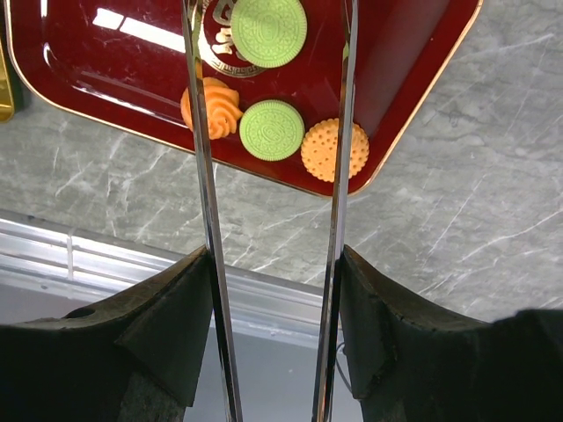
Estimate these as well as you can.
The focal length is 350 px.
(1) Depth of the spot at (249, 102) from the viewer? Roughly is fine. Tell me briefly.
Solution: Its depth is about 9 inches.
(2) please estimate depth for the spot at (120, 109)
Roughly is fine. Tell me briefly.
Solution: The camera is 9 inches from the spot at (120, 109).
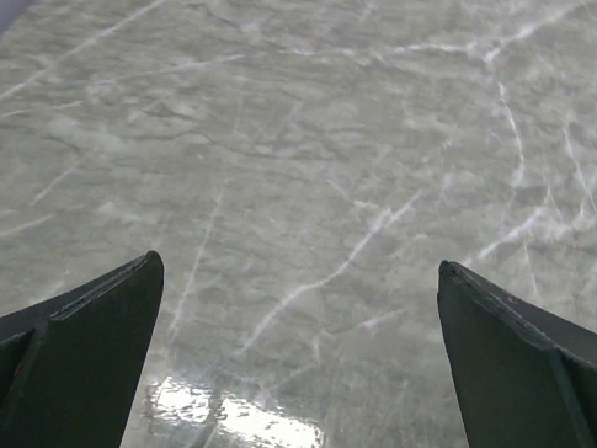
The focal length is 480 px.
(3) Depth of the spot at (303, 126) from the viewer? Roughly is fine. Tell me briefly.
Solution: Its depth is about 11 inches.
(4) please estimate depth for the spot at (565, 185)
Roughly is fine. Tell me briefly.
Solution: The camera is 11 inches from the spot at (565, 185).
